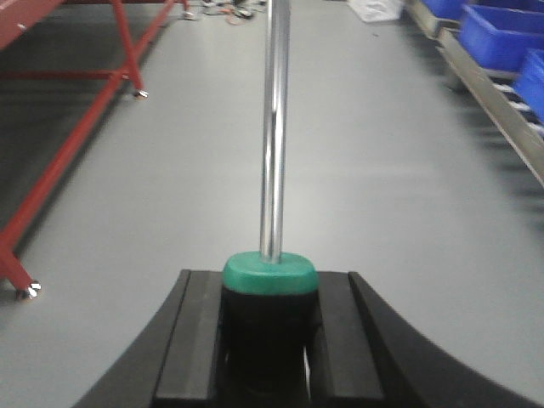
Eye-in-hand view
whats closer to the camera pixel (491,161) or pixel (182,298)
Pixel (182,298)

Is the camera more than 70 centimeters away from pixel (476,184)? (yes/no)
Yes

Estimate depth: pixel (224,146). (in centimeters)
Approx. 198 centimeters

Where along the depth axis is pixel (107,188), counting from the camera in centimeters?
Approx. 178 centimeters

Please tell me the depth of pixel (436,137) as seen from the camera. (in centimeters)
Approx. 200 centimeters

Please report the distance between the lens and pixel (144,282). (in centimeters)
Approx. 142 centimeters

